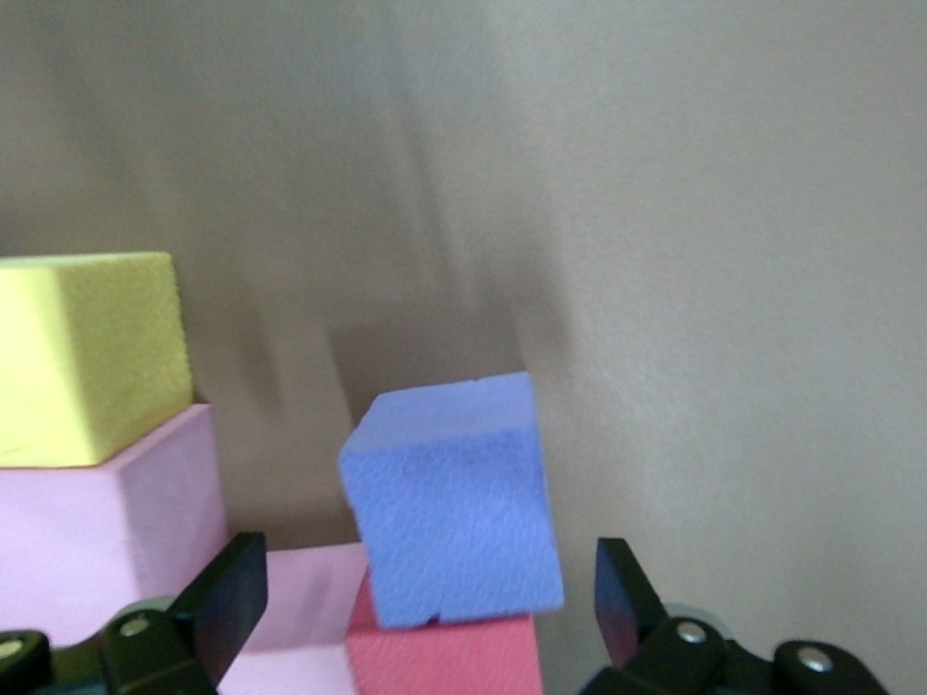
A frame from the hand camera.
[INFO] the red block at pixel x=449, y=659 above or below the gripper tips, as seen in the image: below
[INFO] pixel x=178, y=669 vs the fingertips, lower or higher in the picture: lower
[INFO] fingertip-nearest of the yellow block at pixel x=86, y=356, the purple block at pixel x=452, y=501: purple block
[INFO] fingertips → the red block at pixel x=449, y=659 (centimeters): 2.6
